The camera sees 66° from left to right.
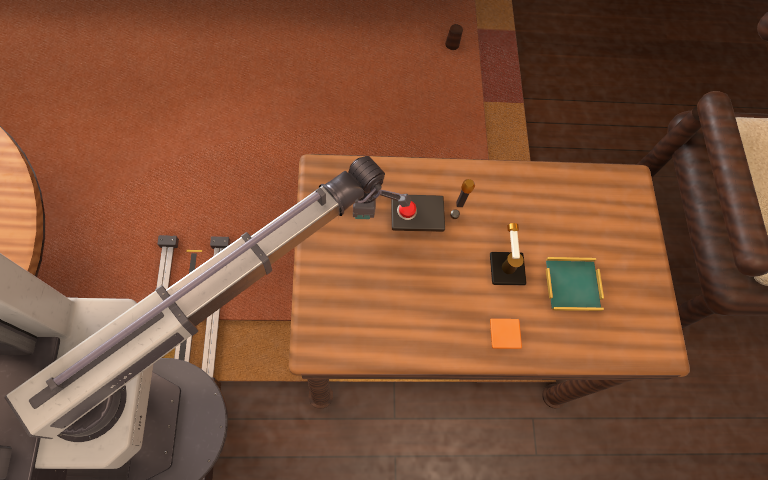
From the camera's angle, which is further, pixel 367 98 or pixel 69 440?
pixel 367 98

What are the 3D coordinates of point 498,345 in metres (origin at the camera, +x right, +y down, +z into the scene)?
(0.280, 0.258, 1.434)

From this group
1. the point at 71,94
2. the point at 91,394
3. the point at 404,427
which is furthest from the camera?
the point at 71,94

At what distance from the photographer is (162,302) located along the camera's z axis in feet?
3.648

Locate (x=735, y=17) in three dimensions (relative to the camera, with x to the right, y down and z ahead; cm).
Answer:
(181.4, -114.9, 302.7)

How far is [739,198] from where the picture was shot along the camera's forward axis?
5.459 feet

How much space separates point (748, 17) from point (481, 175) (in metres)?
2.360

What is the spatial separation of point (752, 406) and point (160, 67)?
2.820 meters

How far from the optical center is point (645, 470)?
2152 millimetres

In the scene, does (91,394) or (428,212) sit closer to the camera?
(91,394)

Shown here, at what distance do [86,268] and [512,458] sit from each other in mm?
1746

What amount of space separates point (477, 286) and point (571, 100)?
1.604 metres

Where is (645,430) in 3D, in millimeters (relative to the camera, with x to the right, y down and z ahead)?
(984, 717, 2206)

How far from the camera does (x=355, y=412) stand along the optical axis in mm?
2147

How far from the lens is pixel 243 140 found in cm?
249.8

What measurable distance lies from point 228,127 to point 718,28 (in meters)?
2.491

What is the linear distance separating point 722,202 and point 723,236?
0.200m

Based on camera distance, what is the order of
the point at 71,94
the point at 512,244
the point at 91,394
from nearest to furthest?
the point at 91,394 → the point at 512,244 → the point at 71,94

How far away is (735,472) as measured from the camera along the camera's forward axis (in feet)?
7.135

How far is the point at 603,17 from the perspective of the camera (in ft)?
9.696

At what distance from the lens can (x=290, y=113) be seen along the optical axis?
2.567 m

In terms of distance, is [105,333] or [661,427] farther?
[661,427]

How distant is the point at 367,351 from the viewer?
1412 mm
